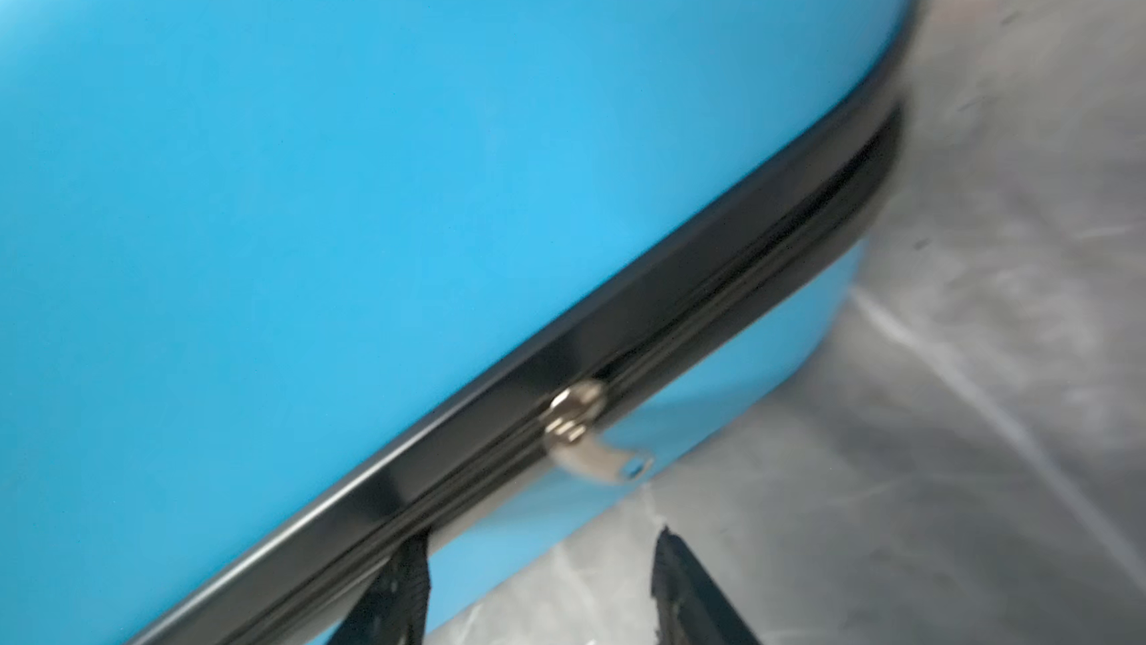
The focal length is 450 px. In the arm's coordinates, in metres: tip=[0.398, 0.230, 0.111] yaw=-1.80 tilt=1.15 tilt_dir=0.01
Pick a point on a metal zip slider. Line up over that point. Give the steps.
Metal zip slider: at (575, 446)
Spot straight below the gripper: (653, 593)
Error right in the picture ~ 0.013 m (as if seen from straight overhead; perspective puts the point's pixel left of the landing spot)
Error up in the picture ~ 0.019 m
Picture right, in the arm's axes = (cos(yaw), sin(yaw)) = (cos(-1.80), sin(-1.80)) = (-0.227, -0.974)
Picture up, in the arm's axes = (-sin(yaw), cos(yaw)) = (0.974, -0.227)
Move = error right * picture right + error up * picture up = 0.013 * (-0.227, -0.974) + 0.019 * (0.974, -0.227) = (0.016, -0.017) m
Target = tip + move = (0.398, 0.230) + (0.016, -0.017) = (0.414, 0.213) m
Length of the move = sqrt(0.016**2 + (-0.017)**2) = 0.023 m
Lined up before moving (within 0.02 m)? 0.023 >= 0.02, so no
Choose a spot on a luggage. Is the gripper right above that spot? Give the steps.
Luggage: at (349, 219)
Spot straight below the gripper: (653, 593)
Error right in the picture ~ 0.013 m (as if seen from straight overhead; perspective puts the point's pixel left of the landing spot)
Error up in the picture ~ 0.025 m
Picture right, in the arm's axes = (cos(yaw), sin(yaw)) = (cos(-1.80), sin(-1.80)) = (-0.227, -0.974)
Picture up, in the arm's axes = (-sin(yaw), cos(yaw)) = (0.974, -0.227)
Move = error right * picture right + error up * picture up = 0.013 * (-0.227, -0.974) + 0.025 * (0.974, -0.227) = (0.021, -0.018) m
Target = tip + move = (0.398, 0.230) + (0.021, -0.018) = (0.419, 0.212) m
Length of the move = sqrt(0.021**2 + (-0.018)**2) = 0.028 m
Lined up (within 0.02 m)? 0.028 >= 0.02, so no
